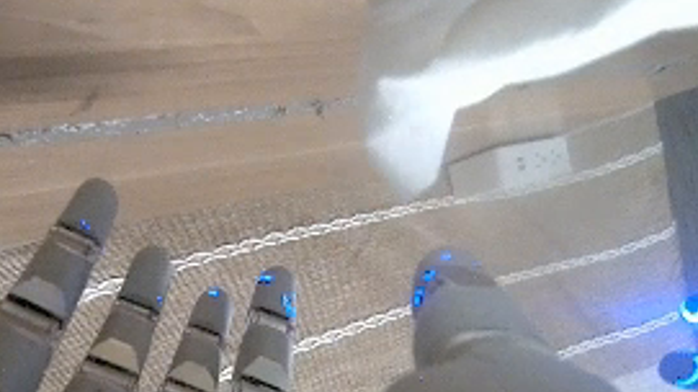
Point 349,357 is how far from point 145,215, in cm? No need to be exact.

Around 24 centimeters.

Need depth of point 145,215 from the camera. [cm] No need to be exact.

Somewhere near 48 centimeters.

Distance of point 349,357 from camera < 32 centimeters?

No

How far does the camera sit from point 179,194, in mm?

Approximately 458 millimeters.

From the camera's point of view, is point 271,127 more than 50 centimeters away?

No

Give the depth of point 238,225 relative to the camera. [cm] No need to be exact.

Somewhere near 55 centimeters.

